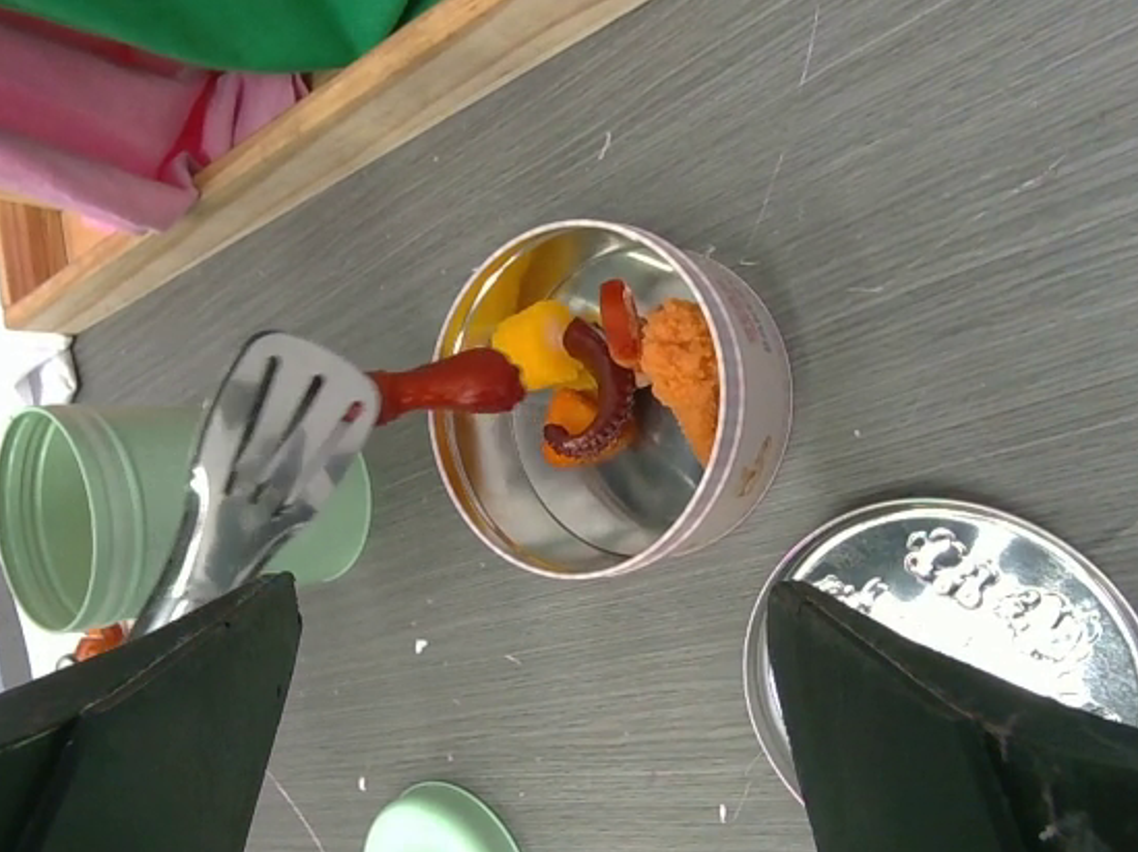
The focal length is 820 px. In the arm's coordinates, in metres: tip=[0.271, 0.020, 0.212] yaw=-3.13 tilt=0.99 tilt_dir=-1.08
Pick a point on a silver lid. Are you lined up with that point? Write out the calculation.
Silver lid: pixel (973, 582)
Spot straight below the gripper: (835, 527)
Error right in the picture ~ 0.048 m
Error up in the picture ~ -0.019 m
Picture right, in the arm's axes = (cos(yaw), sin(yaw)) = (cos(-3.13), sin(-3.13)) = (-1.000, -0.012)
Picture up, in the arm's axes = (-sin(yaw), cos(yaw)) = (0.012, -1.000)
Move = error right * picture right + error up * picture up = 0.048 * (-1.000, -0.012) + (-0.019) * (0.012, -1.000) = (-0.048, 0.018) m
Target = tip + move = (0.271, 0.020) + (-0.048, 0.018) = (0.223, 0.038) m
Distance to move = sqrt((-0.048)**2 + 0.018**2) = 0.051 m
Lined up (within 0.02 m)? 0.051 >= 0.02, so no
